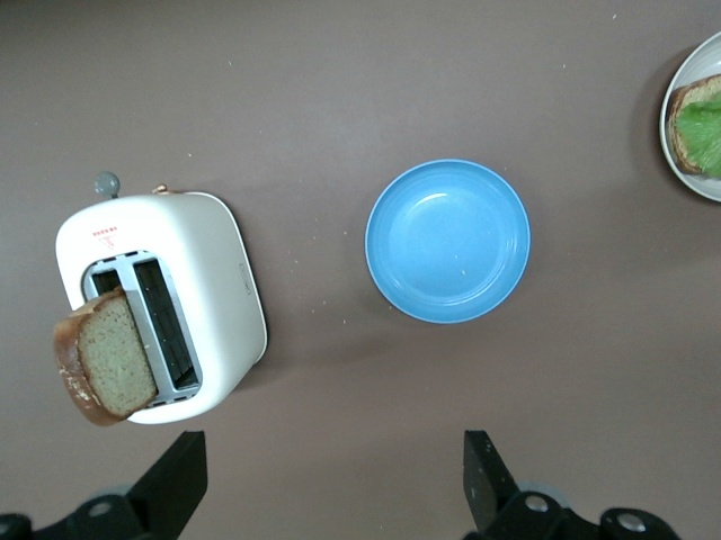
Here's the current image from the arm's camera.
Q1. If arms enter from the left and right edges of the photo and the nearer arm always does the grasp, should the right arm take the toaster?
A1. no

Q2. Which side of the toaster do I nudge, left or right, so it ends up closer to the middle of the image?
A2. left

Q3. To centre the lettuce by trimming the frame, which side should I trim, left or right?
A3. left

